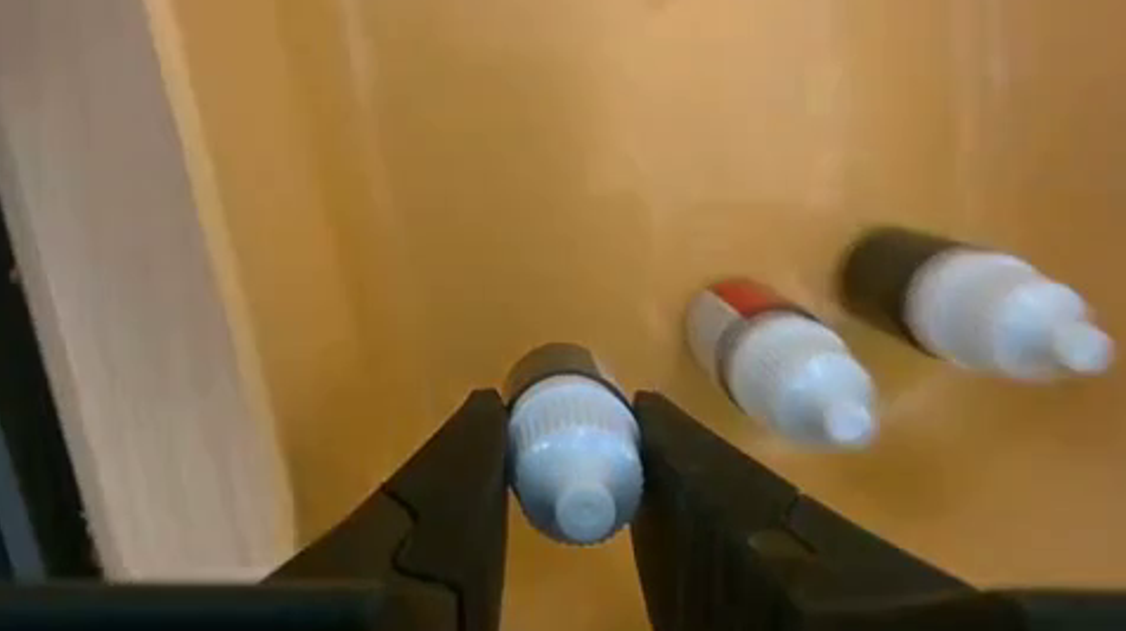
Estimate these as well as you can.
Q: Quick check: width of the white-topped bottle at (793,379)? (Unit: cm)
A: about 2cm
